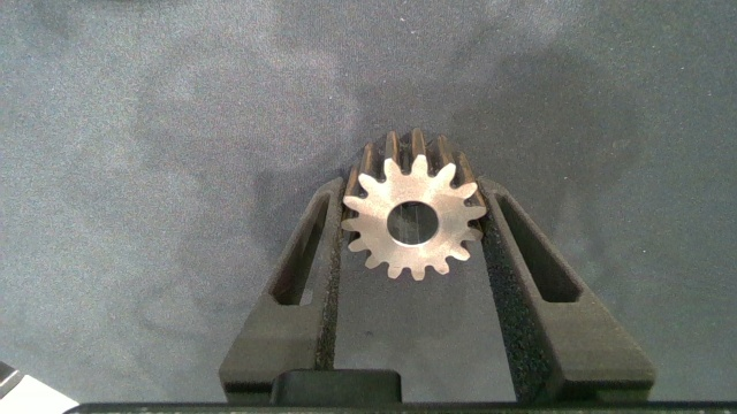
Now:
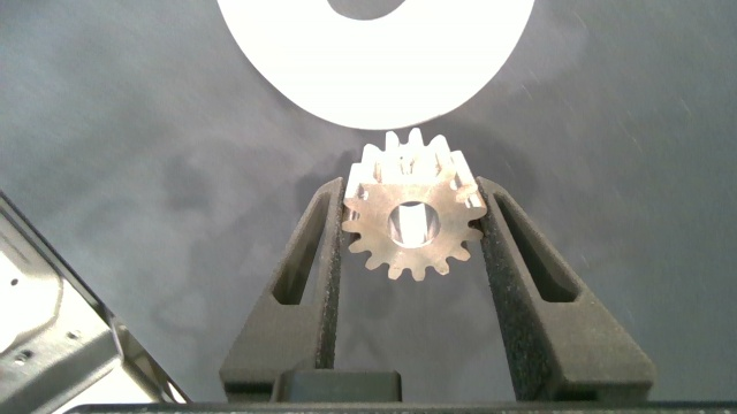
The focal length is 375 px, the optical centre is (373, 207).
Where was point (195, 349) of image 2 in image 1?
[67, 358]
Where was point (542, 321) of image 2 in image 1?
on the gripper
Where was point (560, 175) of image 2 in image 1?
[507, 39]
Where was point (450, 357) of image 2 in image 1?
[390, 336]
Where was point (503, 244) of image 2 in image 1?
on the gripper
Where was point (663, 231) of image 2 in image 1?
[699, 116]
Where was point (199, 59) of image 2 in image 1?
out of view
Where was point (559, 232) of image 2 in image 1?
[518, 142]
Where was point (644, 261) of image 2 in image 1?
[664, 171]
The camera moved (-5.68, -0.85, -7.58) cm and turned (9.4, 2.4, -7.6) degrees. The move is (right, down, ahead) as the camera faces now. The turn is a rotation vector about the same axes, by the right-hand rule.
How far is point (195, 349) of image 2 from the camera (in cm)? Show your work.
Match in image 1: (67, 358)
Lens distortion: small
Without the rotation = (67, 358) rotated by (-9.4, -2.4, 7.6) degrees = (-10, 393)
Disparity in x = -10 - 195 = -205 px
Pixels from centre = -10 - 373 = -383 px
Depth = (focal length * move right - pixels from centre * move ahead) / disparity = (375 * (-5.68) - (-383) * (-7.58)) / (-205) = (-2130 - 2903.14) / (-205) = -5033.14 / (-205) = 24.6 cm
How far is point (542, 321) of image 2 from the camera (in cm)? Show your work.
Match in image 1: it moves with the camera, so can't triangulate
Depth ≈ 7.1 cm
